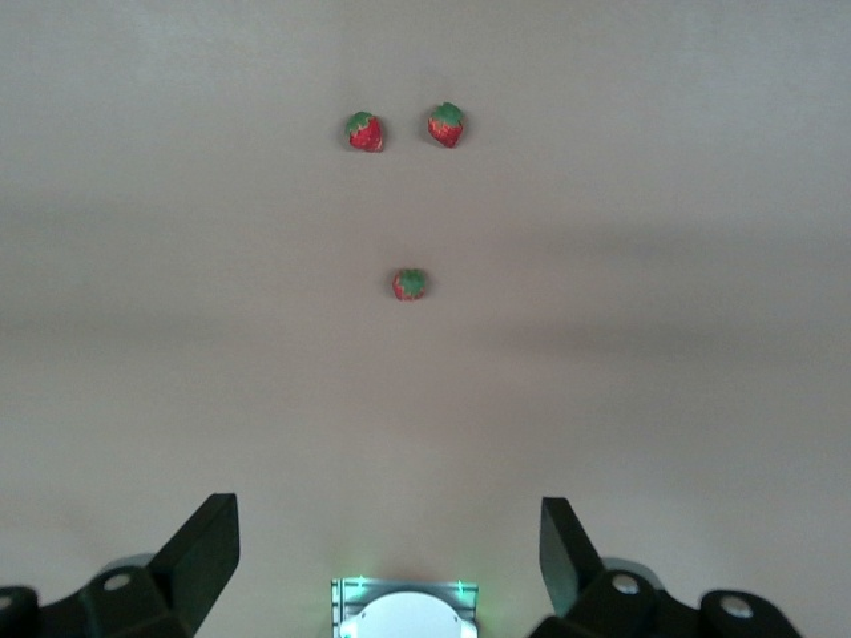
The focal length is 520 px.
Q: How far away is the strawberry at [362, 126] from the hand's fingertips? Give it in inches. A rough figure will do.
A: ~14 in.
